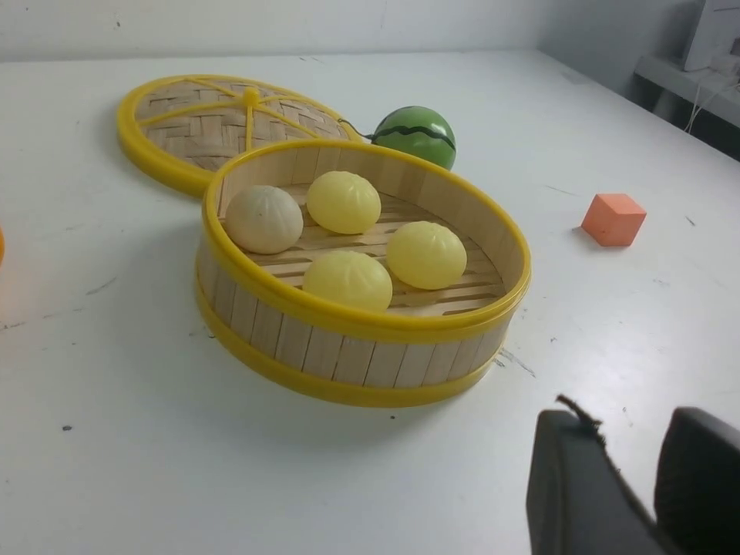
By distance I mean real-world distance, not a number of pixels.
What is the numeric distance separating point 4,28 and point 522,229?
51.4 cm

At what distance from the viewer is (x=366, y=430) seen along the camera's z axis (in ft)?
1.29

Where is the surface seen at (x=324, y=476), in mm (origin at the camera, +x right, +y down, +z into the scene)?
(-24, 104, 360)

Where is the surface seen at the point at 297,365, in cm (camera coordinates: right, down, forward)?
(-4.2, 5.1, 39.6)

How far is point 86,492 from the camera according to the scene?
322 mm

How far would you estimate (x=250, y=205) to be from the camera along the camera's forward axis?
0.44 metres

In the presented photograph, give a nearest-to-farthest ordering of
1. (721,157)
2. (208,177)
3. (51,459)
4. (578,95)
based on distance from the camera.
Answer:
(51,459) → (208,177) → (721,157) → (578,95)

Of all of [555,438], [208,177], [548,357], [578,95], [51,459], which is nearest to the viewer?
[555,438]

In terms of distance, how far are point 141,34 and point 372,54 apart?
31.8 centimetres

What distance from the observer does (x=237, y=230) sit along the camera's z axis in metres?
0.44

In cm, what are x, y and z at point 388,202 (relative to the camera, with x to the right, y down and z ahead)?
(1.4, -5.9, 54.2)

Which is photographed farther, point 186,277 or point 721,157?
point 721,157

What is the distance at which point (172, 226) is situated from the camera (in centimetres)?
50.6

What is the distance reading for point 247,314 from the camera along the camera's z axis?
396 mm

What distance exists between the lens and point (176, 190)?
546 millimetres

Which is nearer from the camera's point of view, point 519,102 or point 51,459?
point 51,459

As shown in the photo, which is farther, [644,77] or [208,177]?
[644,77]

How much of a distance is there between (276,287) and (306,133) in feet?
0.85

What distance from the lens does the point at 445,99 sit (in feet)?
2.79

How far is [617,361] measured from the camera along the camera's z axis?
1.629 feet

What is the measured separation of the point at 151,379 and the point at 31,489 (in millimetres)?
87

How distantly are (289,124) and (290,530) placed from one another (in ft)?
1.22

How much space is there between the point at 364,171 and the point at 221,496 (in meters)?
0.28
